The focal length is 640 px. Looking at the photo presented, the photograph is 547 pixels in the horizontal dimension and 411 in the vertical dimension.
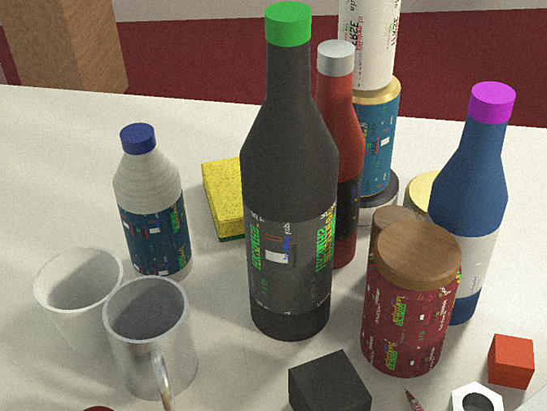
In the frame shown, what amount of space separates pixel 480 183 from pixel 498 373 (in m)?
0.165

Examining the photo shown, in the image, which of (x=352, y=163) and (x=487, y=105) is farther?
(x=352, y=163)

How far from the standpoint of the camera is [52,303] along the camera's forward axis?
0.563 m

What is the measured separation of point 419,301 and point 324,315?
124 millimetres

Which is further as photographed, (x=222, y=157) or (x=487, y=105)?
(x=222, y=157)

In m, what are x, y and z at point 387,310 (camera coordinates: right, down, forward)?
(0.089, 0.081, 0.497)

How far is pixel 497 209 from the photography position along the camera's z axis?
1.649 feet

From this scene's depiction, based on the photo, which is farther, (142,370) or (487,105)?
(142,370)

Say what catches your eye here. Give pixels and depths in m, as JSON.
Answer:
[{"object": "cube", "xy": [510, 361], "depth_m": 0.528}, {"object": "cup", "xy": [78, 289], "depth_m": 0.591}, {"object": "bottle", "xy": [289, 188], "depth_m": 0.459}, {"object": "mug", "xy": [148, 319], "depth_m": 0.568}]

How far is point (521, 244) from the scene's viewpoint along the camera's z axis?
2.191ft

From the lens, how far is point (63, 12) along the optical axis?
1.960m

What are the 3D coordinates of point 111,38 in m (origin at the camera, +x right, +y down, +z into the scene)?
(-0.594, -0.609, 2.313)

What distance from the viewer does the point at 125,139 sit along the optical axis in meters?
0.537

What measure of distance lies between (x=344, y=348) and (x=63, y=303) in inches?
10.24

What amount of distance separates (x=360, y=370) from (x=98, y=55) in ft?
6.308

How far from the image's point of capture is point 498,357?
531mm

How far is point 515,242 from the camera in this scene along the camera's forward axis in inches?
26.37

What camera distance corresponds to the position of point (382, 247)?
49.0 cm
